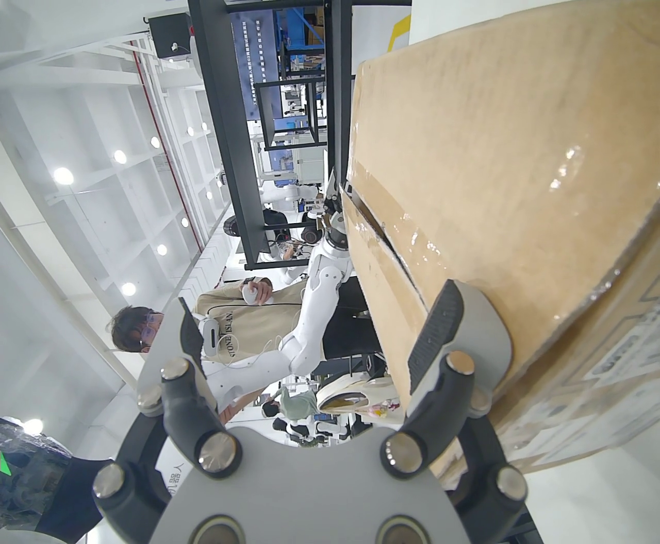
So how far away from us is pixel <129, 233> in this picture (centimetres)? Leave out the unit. 448.9
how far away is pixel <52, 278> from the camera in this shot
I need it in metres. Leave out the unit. 2.987
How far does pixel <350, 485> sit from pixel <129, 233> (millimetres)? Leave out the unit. 5694
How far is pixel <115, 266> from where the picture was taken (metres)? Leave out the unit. 4.118
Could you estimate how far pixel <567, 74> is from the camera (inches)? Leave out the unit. 2.2
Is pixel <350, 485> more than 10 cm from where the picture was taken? No.
